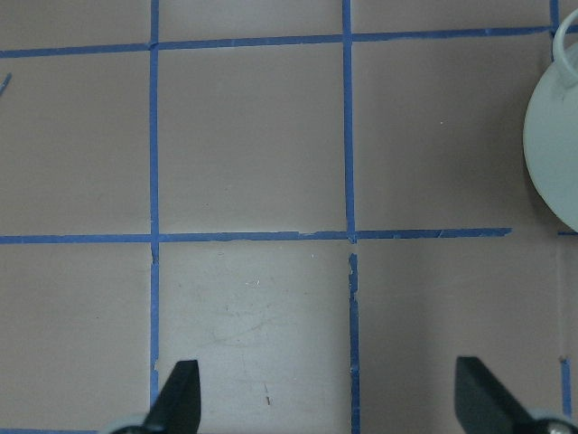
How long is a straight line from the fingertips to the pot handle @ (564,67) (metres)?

About 0.443 metres.

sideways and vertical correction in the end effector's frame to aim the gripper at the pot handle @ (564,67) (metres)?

0.274 metres right / 0.186 metres up.

